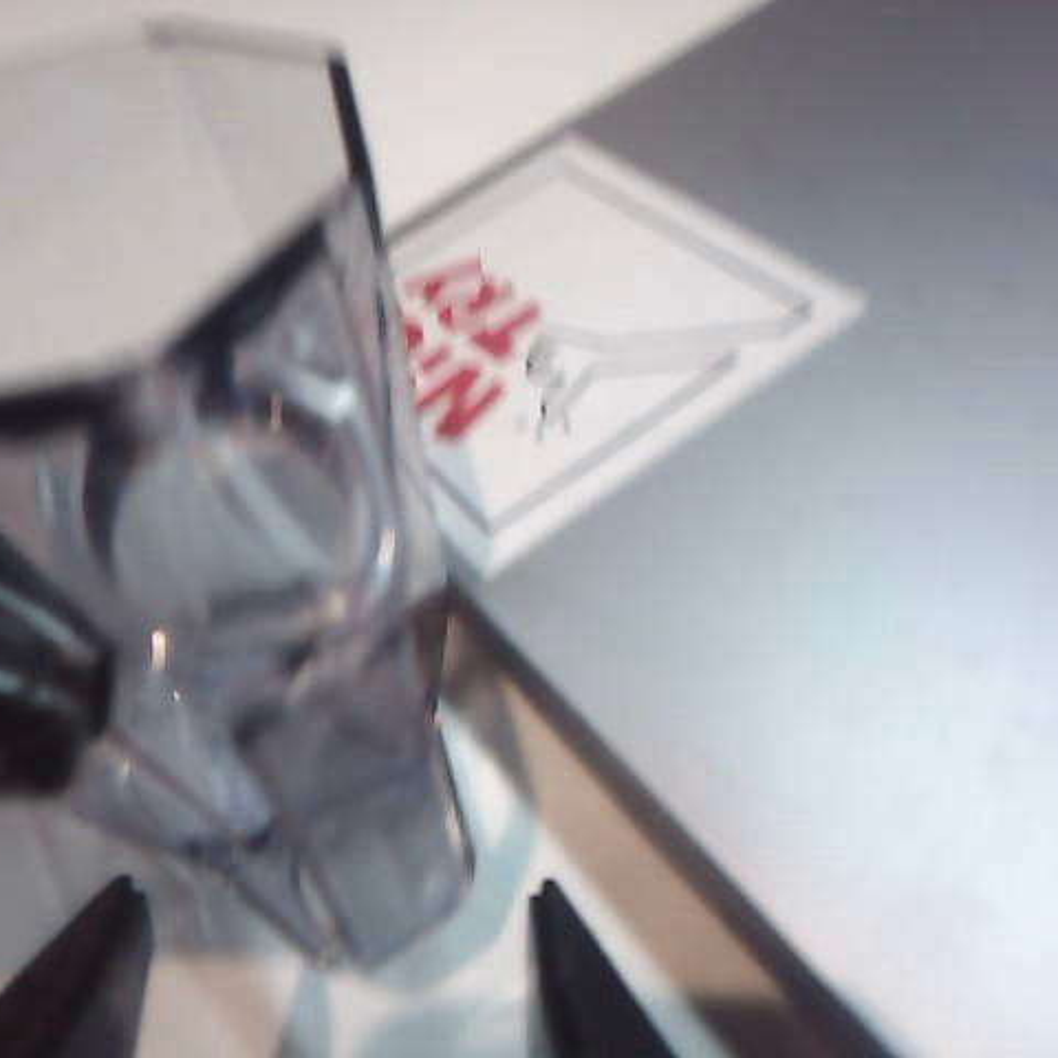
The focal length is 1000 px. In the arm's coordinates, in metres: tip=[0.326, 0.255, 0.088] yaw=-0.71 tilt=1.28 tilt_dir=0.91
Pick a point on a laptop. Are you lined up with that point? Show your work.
Laptop: at (911, 552)
Spot straight below the gripper: (423, 1048)
Error right in the image ≈ 0.077 m
Error up in the image ≈ 0.067 m
Image right, in the arm's axes = (cos(yaw), sin(yaw)) = (cos(-0.71), sin(-0.71)) = (0.758, -0.652)
Image up, in the arm's axes = (-sin(yaw), cos(yaw)) = (0.652, 0.758)
Move = error right · image right + error up · image up = 0.077 · (0.758, -0.652) + 0.067 · (0.652, 0.758) = (0.102, 0.001) m
Goal = tip + move = (0.326, 0.255) + (0.102, 0.001) = (0.428, 0.256) m
Length of the move = √(0.102² + 0.001²) = 0.102 m
Lined up (within 0.02 m)? 0.102 ≥ 0.02, so no
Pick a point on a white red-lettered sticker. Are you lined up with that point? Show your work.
White red-lettered sticker: at (600, 355)
Spot straight below the gripper: (423, 1048)
Error right in the image ≈ 0.033 m
Error up in the image ≈ 0.121 m
Image right, in the arm's axes = (cos(yaw), sin(yaw)) = (cos(-0.71), sin(-0.71)) = (0.758, -0.652)
Image up, in the arm's axes = (-sin(yaw), cos(yaw)) = (0.652, 0.758)
Move = error right · image right + error up · image up = 0.033 · (0.758, -0.652) + 0.121 · (0.652, 0.758) = (0.104, 0.070) m
Goal = tip + move = (0.326, 0.255) + (0.104, 0.070) = (0.430, 0.325) m
Length of the move = √(0.104² + 0.070²) = 0.125 m
Lined up (within 0.02 m)? 0.125 ≥ 0.02, so no
